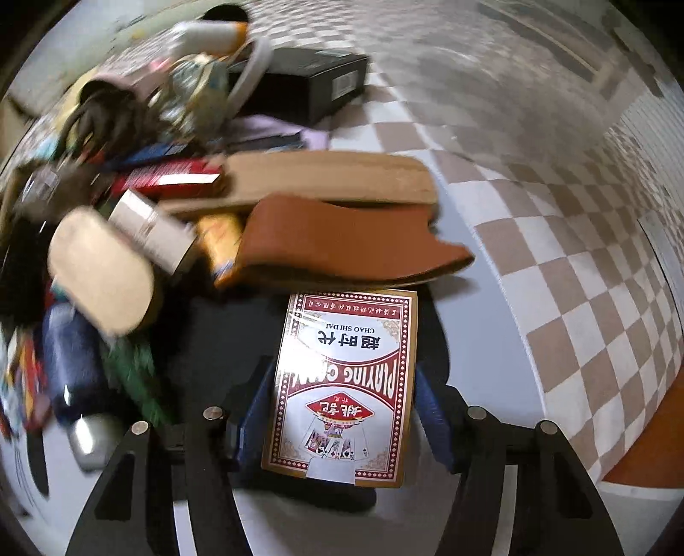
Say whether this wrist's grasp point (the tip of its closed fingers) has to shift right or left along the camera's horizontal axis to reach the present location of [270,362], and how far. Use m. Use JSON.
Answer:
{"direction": "left", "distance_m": 0.032}

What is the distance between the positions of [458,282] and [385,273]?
0.167ft

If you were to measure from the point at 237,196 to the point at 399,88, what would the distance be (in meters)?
0.22

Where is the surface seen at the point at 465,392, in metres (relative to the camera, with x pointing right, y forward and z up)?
(0.059, 0.112, -0.048)

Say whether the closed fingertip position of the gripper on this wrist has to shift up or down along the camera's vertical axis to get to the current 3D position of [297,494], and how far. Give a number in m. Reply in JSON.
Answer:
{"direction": "down", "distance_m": 0.055}

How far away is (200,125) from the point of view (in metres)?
0.12

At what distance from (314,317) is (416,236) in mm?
59

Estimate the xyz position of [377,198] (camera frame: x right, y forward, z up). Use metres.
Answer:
(0.017, 0.128, 0.049)

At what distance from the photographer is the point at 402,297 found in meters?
0.11

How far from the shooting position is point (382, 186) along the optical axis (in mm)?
131

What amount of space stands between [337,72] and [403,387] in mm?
200

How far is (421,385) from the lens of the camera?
0.10 meters

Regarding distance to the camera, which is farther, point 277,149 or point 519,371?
point 277,149

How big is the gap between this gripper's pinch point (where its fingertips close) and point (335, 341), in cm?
2.8

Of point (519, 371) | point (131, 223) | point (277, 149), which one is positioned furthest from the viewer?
point (277, 149)

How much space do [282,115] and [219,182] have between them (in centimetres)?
9.9

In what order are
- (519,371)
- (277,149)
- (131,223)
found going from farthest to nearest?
(277,149), (519,371), (131,223)

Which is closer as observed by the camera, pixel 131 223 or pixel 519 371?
pixel 131 223

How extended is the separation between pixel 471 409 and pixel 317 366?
61mm

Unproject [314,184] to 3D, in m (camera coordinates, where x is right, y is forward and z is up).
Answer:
(-0.015, 0.126, 0.056)

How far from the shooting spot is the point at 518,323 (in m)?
0.12

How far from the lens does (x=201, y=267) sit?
123mm

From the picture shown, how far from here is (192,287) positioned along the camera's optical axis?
12.2 cm

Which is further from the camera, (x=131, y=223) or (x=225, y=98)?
(x=225, y=98)

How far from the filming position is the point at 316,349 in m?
0.11

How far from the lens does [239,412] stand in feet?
0.25

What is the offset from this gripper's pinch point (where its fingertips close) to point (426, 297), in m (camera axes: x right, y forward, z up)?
(0.040, 0.001, 0.035)
